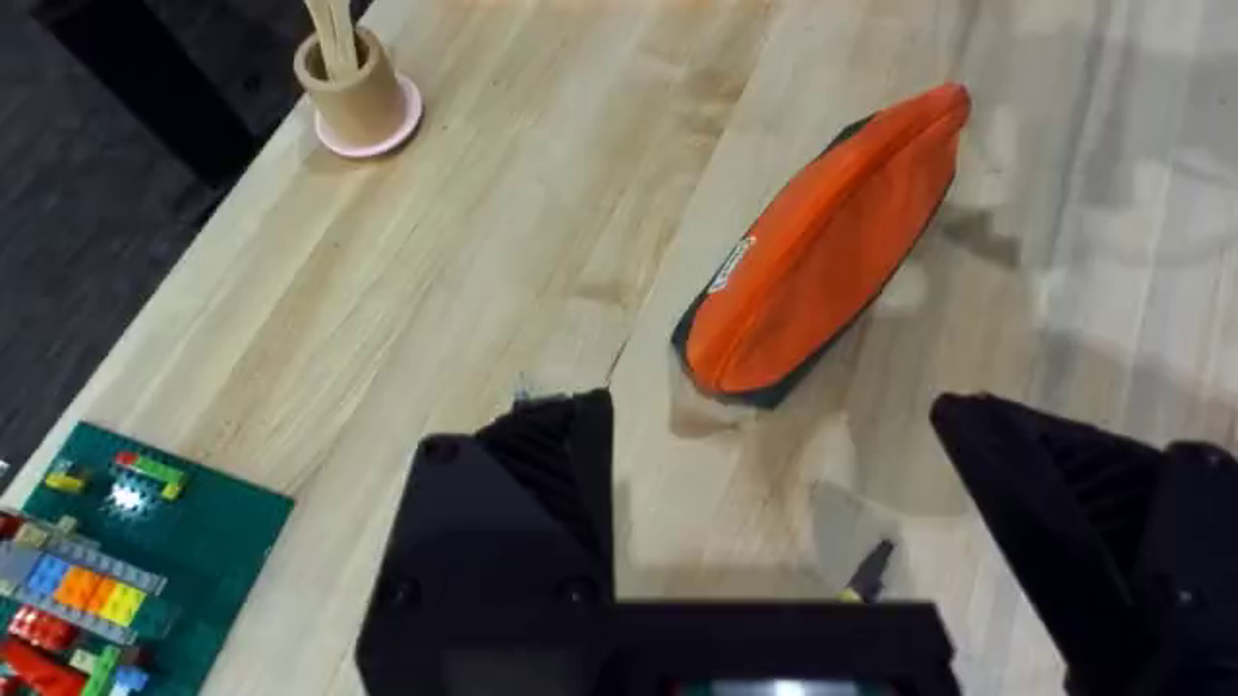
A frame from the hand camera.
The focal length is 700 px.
For the orange fabric @ (832, 238), the width is 0.082 meters.
Physically, the orange fabric @ (832, 238) is about 0.227 meters in length.
Taking depth into account, the orange fabric @ (832, 238) and the tan cup @ (358, 103) are 0.323 meters apart.
